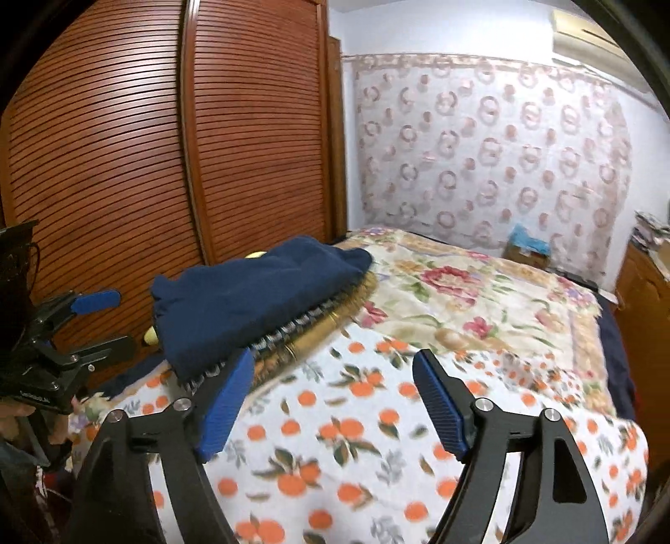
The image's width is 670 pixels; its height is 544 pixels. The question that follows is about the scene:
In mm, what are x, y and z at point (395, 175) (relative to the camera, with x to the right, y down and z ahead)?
(475, -877, 1896)

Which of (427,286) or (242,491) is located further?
(427,286)

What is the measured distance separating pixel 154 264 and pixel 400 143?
1.807 m

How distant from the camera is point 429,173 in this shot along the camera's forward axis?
5.634 ft

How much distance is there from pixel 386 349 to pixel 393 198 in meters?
1.886

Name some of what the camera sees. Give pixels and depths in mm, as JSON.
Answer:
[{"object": "floral quilt", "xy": [460, 301], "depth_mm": 832}]

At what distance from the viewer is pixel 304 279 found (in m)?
0.331

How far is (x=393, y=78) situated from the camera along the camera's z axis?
1476 mm

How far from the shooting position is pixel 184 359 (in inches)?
9.39

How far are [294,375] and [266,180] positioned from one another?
0.846 metres

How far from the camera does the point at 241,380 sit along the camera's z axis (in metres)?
0.106

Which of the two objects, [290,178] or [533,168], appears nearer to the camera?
[290,178]

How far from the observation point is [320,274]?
33.9 centimetres

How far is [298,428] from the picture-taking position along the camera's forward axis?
9.39 inches

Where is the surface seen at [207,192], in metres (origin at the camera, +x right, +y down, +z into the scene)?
(-0.408, -0.308, 0.743)

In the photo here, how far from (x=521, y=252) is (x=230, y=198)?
1.607 metres

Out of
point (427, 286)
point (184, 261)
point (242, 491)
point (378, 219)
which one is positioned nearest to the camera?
point (242, 491)

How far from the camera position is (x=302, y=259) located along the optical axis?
1.257 ft
